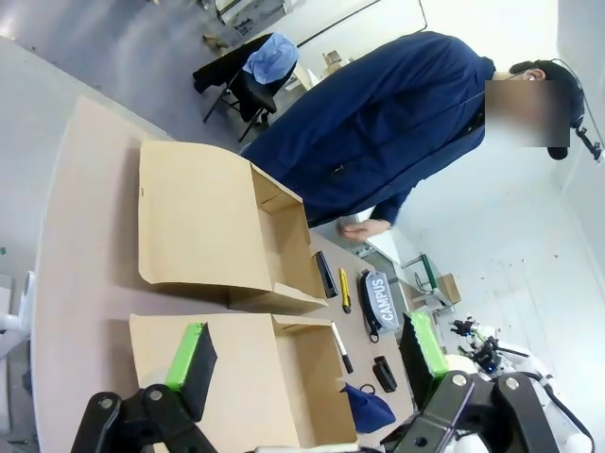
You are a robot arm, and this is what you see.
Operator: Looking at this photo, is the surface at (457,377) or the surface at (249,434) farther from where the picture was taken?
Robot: the surface at (249,434)
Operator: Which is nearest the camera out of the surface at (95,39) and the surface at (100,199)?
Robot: the surface at (100,199)
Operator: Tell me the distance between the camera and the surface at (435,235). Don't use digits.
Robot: twelve feet
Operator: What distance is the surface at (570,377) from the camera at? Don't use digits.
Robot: seven feet
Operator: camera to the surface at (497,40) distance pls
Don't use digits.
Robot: seven feet
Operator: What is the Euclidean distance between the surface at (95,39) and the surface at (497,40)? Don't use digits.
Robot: ten feet
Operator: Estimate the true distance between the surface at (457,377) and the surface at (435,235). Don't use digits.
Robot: thirteen feet
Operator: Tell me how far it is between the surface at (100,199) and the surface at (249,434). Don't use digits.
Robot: one foot
